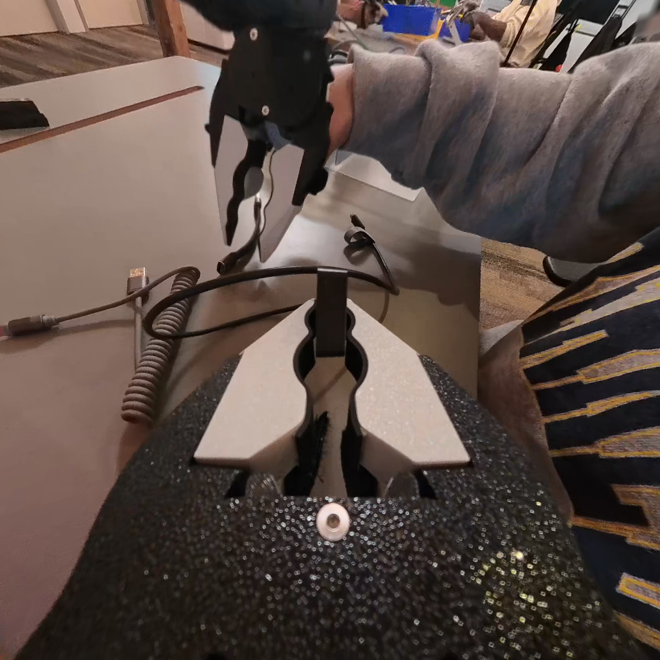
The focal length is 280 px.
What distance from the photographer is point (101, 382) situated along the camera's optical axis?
0.19 meters

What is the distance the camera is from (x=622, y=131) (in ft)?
0.71

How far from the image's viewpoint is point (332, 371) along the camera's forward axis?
0.731 ft

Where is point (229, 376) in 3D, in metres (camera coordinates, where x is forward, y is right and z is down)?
(0.086, -0.031, 0.015)

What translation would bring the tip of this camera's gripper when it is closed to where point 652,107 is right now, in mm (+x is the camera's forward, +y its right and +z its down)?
(53, 239, -150)

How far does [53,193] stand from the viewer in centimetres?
30.1

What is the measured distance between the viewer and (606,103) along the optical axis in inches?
8.57

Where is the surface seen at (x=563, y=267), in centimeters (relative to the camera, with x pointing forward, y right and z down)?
(39.3, 33.1, -8.8)

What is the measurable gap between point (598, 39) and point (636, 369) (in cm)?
466.1

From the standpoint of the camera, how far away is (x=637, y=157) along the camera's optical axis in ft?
0.71

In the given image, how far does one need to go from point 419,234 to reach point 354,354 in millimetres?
311

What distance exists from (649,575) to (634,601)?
0.01 metres

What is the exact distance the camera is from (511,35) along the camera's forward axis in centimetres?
200.7

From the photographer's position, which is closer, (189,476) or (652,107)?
(189,476)

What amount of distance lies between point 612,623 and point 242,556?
5.8cm

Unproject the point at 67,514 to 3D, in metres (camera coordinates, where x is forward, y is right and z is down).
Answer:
(0.147, -0.139, 0.097)

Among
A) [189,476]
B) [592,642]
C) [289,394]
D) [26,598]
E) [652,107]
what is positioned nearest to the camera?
[592,642]

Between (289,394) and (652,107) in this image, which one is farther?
(652,107)

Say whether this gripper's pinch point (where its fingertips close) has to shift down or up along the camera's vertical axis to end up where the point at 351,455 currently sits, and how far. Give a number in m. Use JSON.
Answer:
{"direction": "down", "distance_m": 0.099}

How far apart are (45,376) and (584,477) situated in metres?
0.35

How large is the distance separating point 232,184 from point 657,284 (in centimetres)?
31.1

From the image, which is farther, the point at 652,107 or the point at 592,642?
the point at 652,107

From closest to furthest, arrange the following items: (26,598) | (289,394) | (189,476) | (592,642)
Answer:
(592,642), (189,476), (289,394), (26,598)

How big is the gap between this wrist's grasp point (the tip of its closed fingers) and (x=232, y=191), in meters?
0.16

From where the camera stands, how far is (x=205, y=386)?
0.08m

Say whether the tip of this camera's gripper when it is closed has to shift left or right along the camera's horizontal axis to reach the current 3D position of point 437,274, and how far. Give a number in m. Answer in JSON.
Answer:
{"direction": "right", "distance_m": 0.124}

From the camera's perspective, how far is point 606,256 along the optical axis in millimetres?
278
